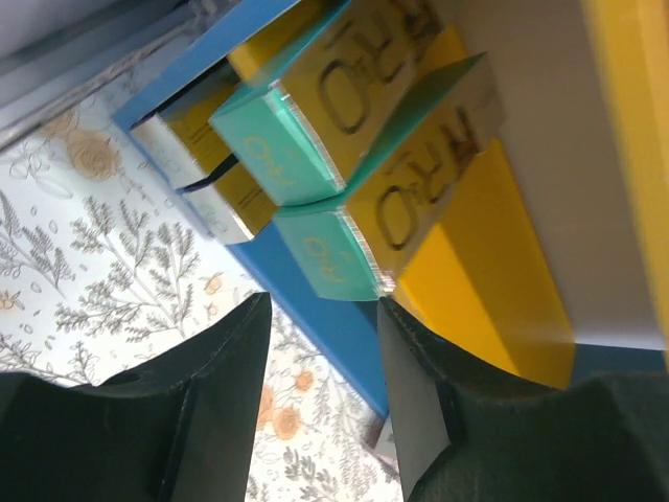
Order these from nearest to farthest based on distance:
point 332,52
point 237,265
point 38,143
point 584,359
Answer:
point 332,52
point 38,143
point 237,265
point 584,359

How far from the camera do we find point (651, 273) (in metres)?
0.157

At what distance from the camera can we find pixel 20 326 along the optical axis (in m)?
0.229

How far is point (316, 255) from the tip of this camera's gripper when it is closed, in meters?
0.034

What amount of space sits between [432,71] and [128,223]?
222 mm

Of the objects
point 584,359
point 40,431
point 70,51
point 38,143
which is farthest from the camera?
point 584,359

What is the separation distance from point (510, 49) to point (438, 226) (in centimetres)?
15.3

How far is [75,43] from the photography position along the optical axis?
266 mm

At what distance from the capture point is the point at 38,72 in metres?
0.254

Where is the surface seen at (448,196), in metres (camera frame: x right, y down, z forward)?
(0.063, -0.030, 0.210)

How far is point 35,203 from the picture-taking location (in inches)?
9.32

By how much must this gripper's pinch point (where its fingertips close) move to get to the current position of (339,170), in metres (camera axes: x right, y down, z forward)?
(0.006, -0.049, 0.003)

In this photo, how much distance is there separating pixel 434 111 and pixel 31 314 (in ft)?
0.816

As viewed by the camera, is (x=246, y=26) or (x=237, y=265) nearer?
(x=246, y=26)

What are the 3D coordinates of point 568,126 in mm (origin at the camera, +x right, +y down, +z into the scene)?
(196, -104, 329)

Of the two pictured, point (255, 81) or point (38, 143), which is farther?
point (38, 143)

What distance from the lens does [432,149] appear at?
0.654 ft

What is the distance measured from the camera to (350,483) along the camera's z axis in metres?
0.411

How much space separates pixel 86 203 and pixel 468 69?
24.6 cm

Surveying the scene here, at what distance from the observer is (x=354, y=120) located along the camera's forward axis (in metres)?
0.159

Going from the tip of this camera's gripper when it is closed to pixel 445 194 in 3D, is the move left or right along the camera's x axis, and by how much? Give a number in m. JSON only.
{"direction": "right", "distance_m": 0.062}

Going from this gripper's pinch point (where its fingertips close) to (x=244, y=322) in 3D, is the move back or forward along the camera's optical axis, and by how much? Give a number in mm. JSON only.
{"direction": "back", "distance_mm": 38}

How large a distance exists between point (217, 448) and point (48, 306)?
0.699 ft

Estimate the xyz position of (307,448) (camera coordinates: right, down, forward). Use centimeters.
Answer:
(-1.7, 17.7, 37.5)

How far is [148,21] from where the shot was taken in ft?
0.956

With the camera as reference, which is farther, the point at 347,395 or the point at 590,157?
the point at 347,395

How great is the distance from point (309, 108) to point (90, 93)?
0.199 metres
